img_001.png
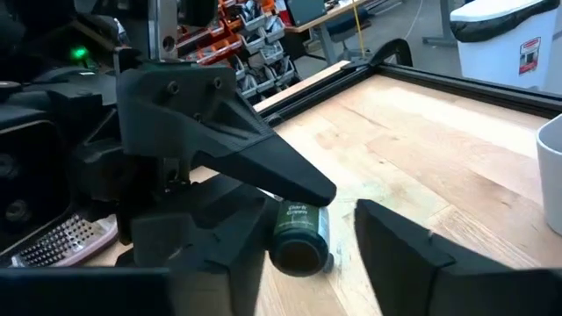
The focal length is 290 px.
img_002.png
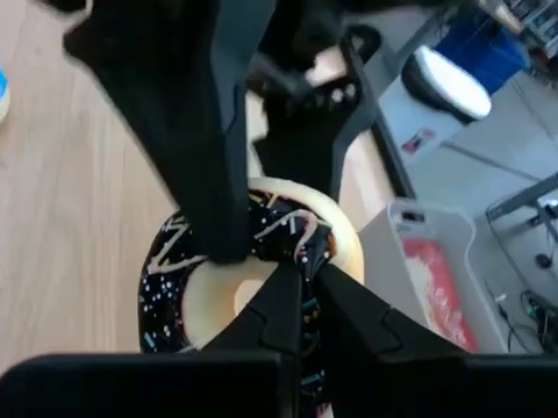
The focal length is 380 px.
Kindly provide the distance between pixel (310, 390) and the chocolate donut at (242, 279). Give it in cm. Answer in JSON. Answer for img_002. {"estimate_cm": 3.5}
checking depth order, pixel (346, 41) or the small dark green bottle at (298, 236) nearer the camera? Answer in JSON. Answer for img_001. {"estimate": "small dark green bottle at (298, 236)"}
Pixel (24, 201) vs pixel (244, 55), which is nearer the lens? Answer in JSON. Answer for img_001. {"estimate": "pixel (24, 201)"}
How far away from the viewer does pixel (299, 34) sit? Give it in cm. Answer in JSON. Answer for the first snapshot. {"estimate_cm": 192.1}
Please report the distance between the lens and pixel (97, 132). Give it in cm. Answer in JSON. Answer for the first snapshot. {"estimate_cm": 11.3}
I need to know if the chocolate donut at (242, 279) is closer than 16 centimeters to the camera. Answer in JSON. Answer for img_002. {"estimate": true}
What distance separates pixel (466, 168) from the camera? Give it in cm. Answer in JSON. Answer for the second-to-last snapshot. {"estimate_cm": 29.9}
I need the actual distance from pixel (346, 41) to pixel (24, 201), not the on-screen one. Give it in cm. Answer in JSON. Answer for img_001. {"estimate_cm": 308.2}
